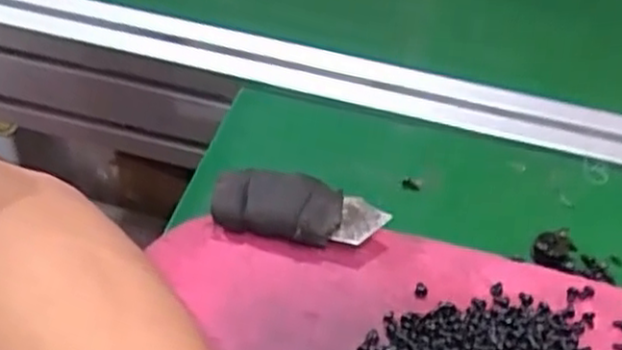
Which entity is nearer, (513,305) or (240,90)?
(513,305)

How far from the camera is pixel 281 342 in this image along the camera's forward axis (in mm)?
289

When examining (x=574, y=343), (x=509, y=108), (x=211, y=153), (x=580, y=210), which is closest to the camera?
(x=574, y=343)

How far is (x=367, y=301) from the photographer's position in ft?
0.984

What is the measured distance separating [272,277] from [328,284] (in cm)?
2.4

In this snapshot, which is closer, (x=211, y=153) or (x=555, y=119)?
(x=555, y=119)

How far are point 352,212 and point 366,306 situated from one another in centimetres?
4.2

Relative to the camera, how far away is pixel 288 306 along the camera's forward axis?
30.0cm

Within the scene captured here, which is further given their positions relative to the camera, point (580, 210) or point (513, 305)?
point (580, 210)

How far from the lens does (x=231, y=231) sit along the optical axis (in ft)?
1.055

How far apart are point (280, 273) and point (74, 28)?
0.733ft

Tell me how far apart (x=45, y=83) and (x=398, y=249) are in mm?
264

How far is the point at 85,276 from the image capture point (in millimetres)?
240

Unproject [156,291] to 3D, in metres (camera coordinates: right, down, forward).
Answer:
(-0.051, 0.038, 0.242)

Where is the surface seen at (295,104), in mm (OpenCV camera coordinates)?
(-8, -38, 408)

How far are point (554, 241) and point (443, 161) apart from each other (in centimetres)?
7.9

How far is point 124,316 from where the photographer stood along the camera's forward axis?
226 mm

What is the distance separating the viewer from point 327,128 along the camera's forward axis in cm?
41.0

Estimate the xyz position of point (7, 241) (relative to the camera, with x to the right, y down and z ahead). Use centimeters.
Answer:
(-10.7, 2.4, 26.0)

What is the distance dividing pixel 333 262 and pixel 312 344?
4.0 cm

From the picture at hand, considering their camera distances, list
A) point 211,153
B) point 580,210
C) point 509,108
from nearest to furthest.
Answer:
point 580,210 → point 509,108 → point 211,153

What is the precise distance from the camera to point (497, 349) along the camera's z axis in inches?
10.87

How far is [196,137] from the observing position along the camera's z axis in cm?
45.9
